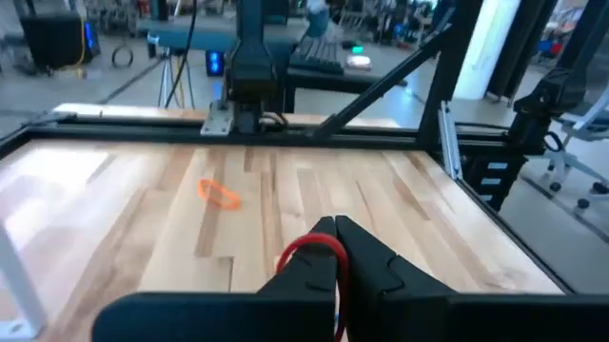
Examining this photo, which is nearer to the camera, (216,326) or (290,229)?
(216,326)

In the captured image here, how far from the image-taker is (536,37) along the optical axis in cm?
350.4

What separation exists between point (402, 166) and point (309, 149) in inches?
6.83

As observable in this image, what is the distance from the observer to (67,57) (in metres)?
3.550

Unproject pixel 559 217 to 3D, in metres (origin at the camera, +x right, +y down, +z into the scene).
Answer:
(1.671, 0.287, 2.020)

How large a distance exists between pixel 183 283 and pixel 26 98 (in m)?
3.751

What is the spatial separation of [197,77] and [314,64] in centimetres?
286.3

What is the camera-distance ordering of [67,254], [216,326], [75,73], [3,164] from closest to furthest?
1. [216,326]
2. [67,254]
3. [3,164]
4. [75,73]

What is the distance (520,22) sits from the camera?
3.543 metres

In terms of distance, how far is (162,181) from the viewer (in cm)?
44.9

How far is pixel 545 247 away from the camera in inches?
68.52

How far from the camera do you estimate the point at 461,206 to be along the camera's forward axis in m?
0.469

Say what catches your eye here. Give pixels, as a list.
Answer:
- red rubber band [343,267]

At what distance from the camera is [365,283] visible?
0.067 m

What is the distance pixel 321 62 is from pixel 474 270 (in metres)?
0.700

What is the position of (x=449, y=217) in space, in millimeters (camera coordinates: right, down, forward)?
(205, 62, 441)

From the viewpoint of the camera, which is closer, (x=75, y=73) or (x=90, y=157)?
(x=90, y=157)

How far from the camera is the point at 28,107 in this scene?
2.737m
